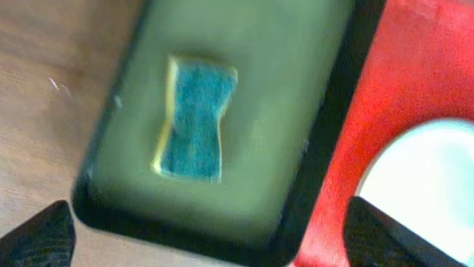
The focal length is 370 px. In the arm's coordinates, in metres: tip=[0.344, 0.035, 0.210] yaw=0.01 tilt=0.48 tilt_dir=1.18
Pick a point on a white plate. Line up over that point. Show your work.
White plate: at (440, 183)
Going straight down, the gripper lands at: (158, 123)
Offset right in the image ~ 0.283 m
Offset up in the image ~ -0.066 m
Image right, in the arm's axes = (cos(yaw), sin(yaw)) = (cos(0.01), sin(0.01)) = (1.000, 0.010)
Image up, in the arm's axes = (-sin(yaw), cos(yaw)) = (-0.010, 1.000)
Move = offset right * image right + offset up * image up = 0.283 * (1.000, 0.010) + (-0.066) * (-0.010, 1.000) = (0.284, -0.063) m
Goal = tip + move = (0.344, 0.035) + (0.284, -0.063) = (0.628, -0.028) m
Distance to move = sqrt(0.284**2 + (-0.063)**2) = 0.291 m
Already lined up (within 0.02 m)? 0.291 >= 0.02, so no
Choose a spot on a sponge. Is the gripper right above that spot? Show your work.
Sponge: at (201, 80)
Going straight down, the gripper lands at: (158, 123)
Offset right in the image ~ 0.032 m
Offset up in the image ~ 0.036 m
Image right, in the arm's axes = (cos(yaw), sin(yaw)) = (cos(0.01), sin(0.01)) = (1.000, 0.010)
Image up, in the arm's axes = (-sin(yaw), cos(yaw)) = (-0.010, 1.000)
Move = offset right * image right + offset up * image up = 0.032 * (1.000, 0.010) + 0.036 * (-0.010, 1.000) = (0.032, 0.036) m
Goal = tip + move = (0.344, 0.035) + (0.032, 0.036) = (0.376, 0.071) m
Distance to move = sqrt(0.032**2 + 0.036**2) = 0.048 m
Lined up (within 0.02 m)? 0.048 >= 0.02, so no
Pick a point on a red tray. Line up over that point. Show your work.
Red tray: at (455, 56)
Going straight down, the gripper lands at: (158, 123)
Offset right in the image ~ 0.298 m
Offset up in the image ~ 0.064 m
Image right, in the arm's axes = (cos(yaw), sin(yaw)) = (cos(0.01), sin(0.01)) = (1.000, 0.010)
Image up, in the arm's axes = (-sin(yaw), cos(yaw)) = (-0.010, 1.000)
Move = offset right * image right + offset up * image up = 0.298 * (1.000, 0.010) + 0.064 * (-0.010, 1.000) = (0.297, 0.067) m
Goal = tip + move = (0.344, 0.035) + (0.297, 0.067) = (0.641, 0.102) m
Distance to move = sqrt(0.297**2 + 0.067**2) = 0.304 m
Already lined up (within 0.02 m)? 0.304 >= 0.02, so no
